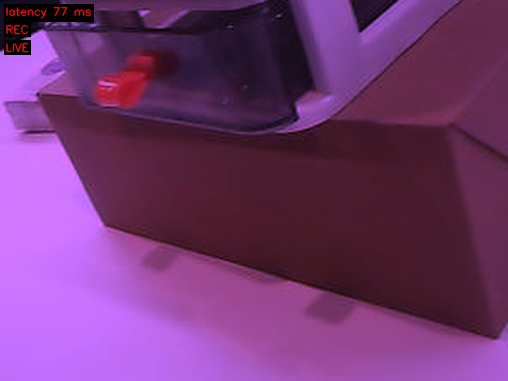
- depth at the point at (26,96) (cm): 59.2
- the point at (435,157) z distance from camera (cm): 26.0
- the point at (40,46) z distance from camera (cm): 79.8
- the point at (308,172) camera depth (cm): 30.1
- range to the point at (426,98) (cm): 26.9
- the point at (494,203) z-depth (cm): 28.1
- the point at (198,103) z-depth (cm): 29.6
